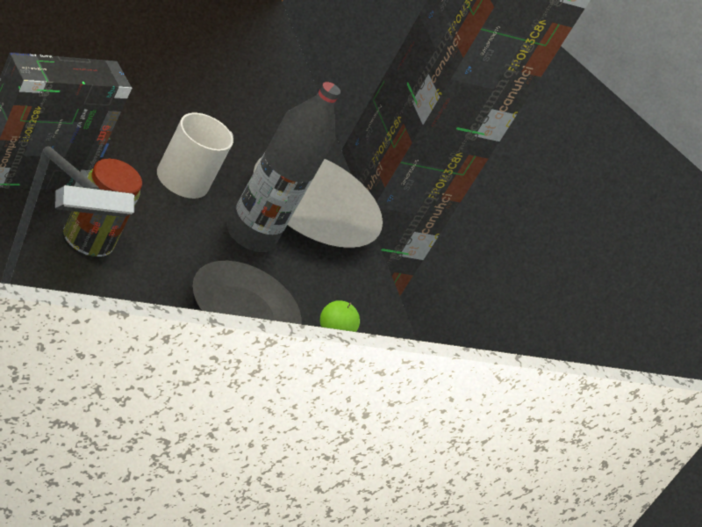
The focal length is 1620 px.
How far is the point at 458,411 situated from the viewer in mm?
1865

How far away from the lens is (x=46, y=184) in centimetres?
250.5

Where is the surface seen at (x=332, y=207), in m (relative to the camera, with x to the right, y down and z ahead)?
(-0.033, -0.097, 2.820)

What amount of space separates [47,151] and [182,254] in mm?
511

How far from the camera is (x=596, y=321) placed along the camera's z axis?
4.633 metres

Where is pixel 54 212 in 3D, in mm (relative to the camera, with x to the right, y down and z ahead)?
(-453, -77, 2481)

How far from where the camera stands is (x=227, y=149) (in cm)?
262.6

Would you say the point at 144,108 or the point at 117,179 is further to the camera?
the point at 144,108

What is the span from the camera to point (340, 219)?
2805mm

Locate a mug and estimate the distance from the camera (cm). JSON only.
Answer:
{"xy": [195, 155], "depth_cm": 260.8}

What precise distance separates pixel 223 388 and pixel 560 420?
44.1cm

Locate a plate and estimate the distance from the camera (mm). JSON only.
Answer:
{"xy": [243, 292], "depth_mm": 2537}

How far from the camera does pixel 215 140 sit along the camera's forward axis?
2684 millimetres

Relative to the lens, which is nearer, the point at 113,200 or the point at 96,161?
the point at 113,200

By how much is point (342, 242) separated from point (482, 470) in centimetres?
84.0

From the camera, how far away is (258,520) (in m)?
1.911

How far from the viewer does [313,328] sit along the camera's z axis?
67.76 inches

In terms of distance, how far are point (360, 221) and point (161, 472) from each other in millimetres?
1088

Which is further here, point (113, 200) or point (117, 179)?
point (117, 179)
